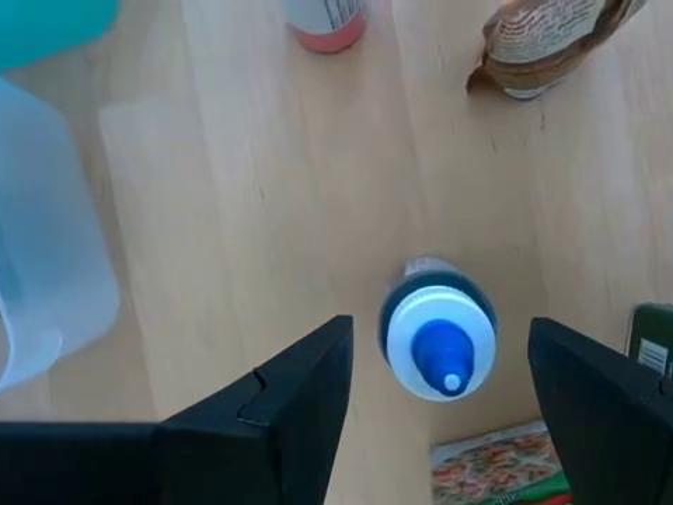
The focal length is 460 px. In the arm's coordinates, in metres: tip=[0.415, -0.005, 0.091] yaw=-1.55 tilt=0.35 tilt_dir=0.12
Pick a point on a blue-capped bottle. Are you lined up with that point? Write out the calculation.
Blue-capped bottle: pixel (436, 320)
Going straight down, the gripper lands at: (440, 336)
Error right in the image ≈ -0.001 m
Error up in the image ≈ 0.004 m
Image right, in the arm's axes = (cos(yaw), sin(yaw)) = (cos(-1.55), sin(-1.55)) = (0.021, -1.000)
Image up, in the arm's axes = (-sin(yaw), cos(yaw)) = (1.000, 0.021)
Move = error right × image right + error up × image up = -0.001 × (0.021, -1.000) + 0.004 × (1.000, 0.021) = (0.004, 0.001) m
New position = tip + move = (0.415, -0.005) + (0.004, 0.001) = (0.419, -0.004) m
Distance to move = √(0.004² + 0.001²) = 0.004 m
Lined up (within 0.02 m)? 0.004 < 0.02, so yes
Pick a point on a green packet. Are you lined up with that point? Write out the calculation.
Green packet: pixel (498, 469)
Going straight down, the gripper lands at: (440, 336)
Error right in the image ≈ 0.026 m
Error up in the image ≈ -0.065 m
Image right, in the arm's axes = (cos(yaw), sin(yaw)) = (cos(-1.55), sin(-1.55)) = (0.021, -1.000)
Image up, in the arm's axes = (-sin(yaw), cos(yaw)) = (1.000, 0.021)
Move = error right × image right + error up × image up = 0.026 × (0.021, -1.000) + (-0.065) × (1.000, 0.021) = (-0.064, -0.027) m
New position = tip + move = (0.415, -0.005) + (-0.064, -0.027) = (0.351, -0.032) m
Distance to move = √((-0.064)² + (-0.027)²) = 0.069 m
Lined up (within 0.02 m)? 0.069 ≥ 0.02, so no
